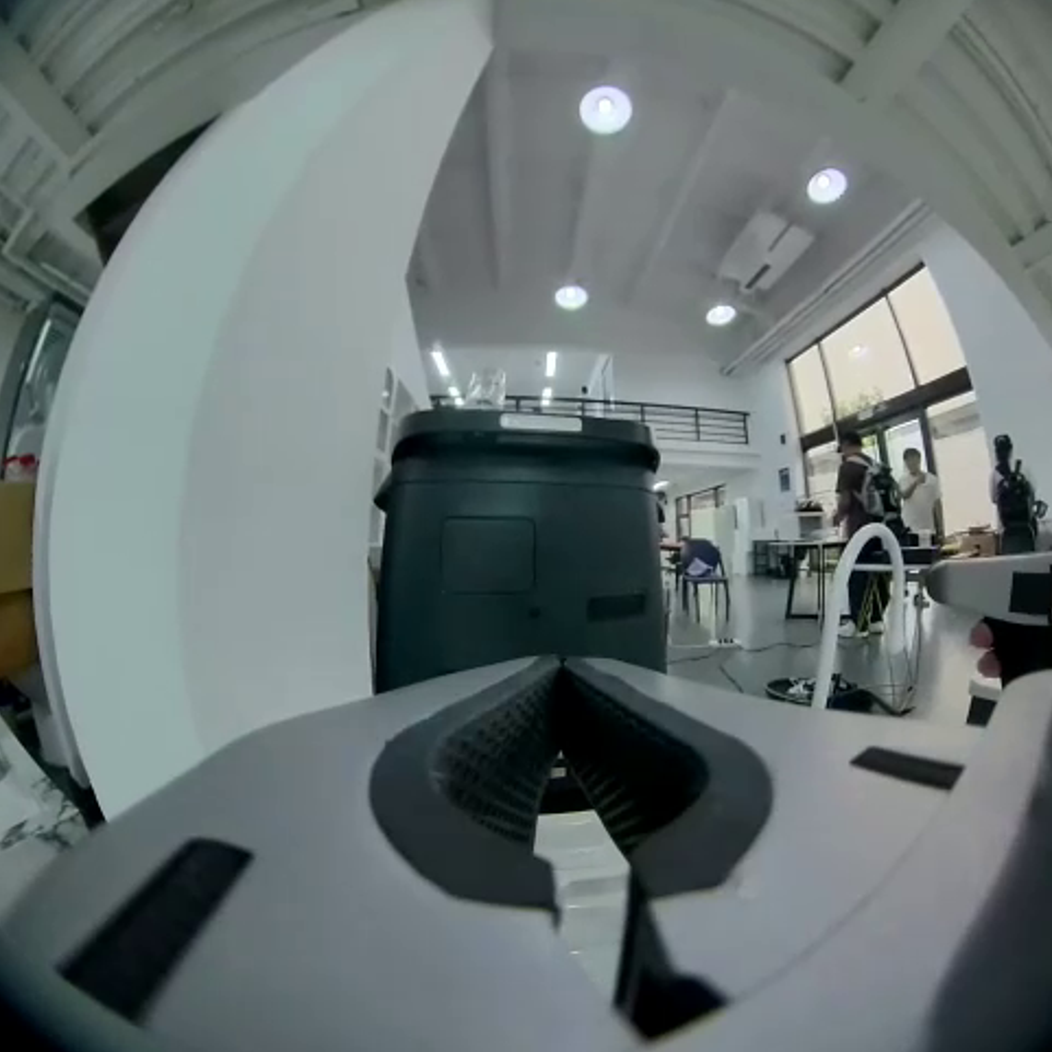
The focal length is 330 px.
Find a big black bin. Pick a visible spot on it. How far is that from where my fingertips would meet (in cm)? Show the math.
Where the fingertips would meet: pixel (578, 647), depth ≈ 11.0 cm
Big black bin: pixel (519, 521), depth ≈ 53.7 cm
Ahead = object depth − fingertip depth = 53.7 − 11.0 = 42.7 cm
Right of the fingertips ≈ -6.7 cm
Down from the fingertips ≈ -1.1 cm
Straight-line distance = √(ahead² + right² + down²) = √(42.7² + (-6.7)² + (-1.1)²) = 43.2 cm
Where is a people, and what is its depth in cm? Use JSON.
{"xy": [860, 480], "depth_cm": 200.4}
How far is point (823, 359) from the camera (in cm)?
475.0
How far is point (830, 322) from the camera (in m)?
4.273
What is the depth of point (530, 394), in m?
6.176
